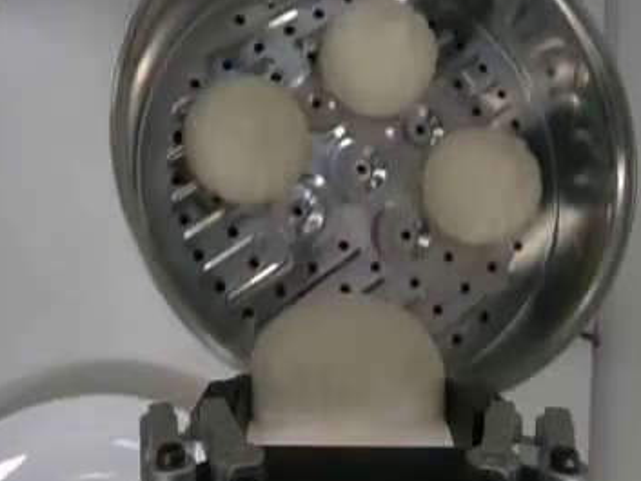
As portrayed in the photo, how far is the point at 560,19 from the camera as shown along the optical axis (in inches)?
14.00

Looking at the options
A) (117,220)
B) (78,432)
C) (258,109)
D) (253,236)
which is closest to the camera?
(258,109)

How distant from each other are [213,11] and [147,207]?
137mm

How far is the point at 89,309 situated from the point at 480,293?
0.308 meters

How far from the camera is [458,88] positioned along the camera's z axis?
0.407 meters

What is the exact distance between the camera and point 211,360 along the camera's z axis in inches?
19.32

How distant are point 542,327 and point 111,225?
0.348 m

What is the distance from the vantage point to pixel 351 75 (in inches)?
14.33

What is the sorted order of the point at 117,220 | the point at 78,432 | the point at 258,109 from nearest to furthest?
the point at 258,109 → the point at 78,432 → the point at 117,220

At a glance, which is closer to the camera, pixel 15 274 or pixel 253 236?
pixel 253 236

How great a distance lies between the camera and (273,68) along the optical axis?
15.25 inches

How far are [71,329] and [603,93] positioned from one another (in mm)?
418

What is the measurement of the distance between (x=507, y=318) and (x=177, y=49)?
0.892 ft

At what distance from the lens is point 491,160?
1.166ft

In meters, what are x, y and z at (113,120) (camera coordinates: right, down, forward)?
(-0.103, -0.059, 0.295)

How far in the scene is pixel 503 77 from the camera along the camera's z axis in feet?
1.354

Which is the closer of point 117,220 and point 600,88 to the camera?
point 600,88

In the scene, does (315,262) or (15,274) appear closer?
(315,262)

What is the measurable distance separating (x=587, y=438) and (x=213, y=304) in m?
0.386

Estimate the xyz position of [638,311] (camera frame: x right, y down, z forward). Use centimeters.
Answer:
(28.1, 6.3, 52.4)

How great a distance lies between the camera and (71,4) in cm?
53.7

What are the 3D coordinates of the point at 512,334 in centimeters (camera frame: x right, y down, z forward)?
(12.1, 5.9, 37.3)

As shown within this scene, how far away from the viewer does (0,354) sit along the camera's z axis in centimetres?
46.2
